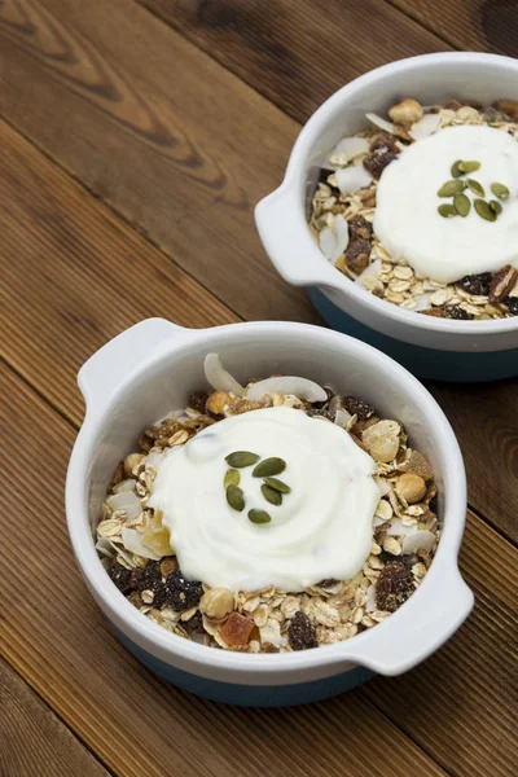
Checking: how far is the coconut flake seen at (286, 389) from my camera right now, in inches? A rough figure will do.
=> 28 in.
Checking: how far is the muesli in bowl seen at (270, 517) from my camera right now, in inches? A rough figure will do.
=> 26 in.
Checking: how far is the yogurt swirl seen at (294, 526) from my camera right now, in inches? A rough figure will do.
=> 27 in.
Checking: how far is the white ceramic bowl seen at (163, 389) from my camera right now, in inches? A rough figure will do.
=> 28 in.
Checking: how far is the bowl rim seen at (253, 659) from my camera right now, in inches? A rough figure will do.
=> 25 in.
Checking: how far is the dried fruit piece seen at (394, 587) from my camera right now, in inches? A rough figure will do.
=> 26 in.
